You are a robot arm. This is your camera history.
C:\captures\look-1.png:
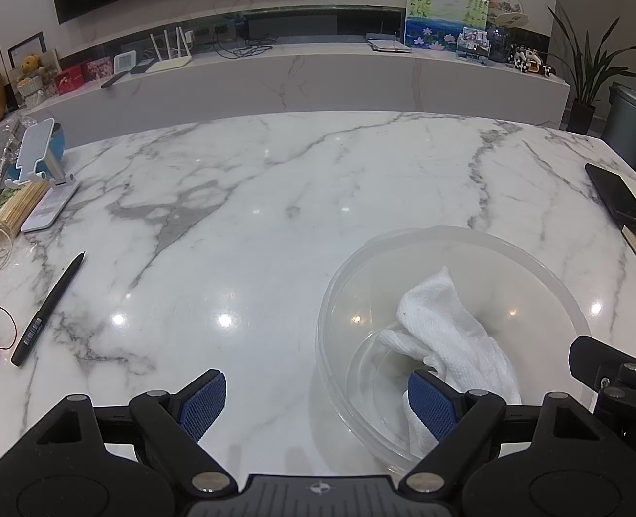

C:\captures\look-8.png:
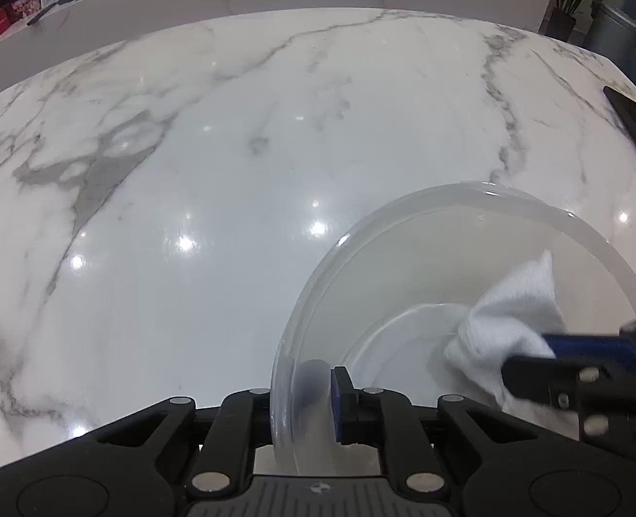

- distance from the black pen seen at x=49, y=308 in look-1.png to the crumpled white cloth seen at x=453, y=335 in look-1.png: 34 cm
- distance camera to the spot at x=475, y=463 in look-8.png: 6 cm
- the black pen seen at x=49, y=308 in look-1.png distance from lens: 27 cm
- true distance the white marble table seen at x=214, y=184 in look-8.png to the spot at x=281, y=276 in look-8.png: 8 cm
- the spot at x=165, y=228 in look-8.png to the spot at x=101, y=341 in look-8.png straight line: 8 cm
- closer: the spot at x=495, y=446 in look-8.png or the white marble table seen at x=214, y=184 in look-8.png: the spot at x=495, y=446 in look-8.png
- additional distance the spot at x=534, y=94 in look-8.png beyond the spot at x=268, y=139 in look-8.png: 6 cm
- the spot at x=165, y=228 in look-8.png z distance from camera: 20 cm
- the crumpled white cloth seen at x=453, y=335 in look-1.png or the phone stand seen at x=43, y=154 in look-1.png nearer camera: the crumpled white cloth
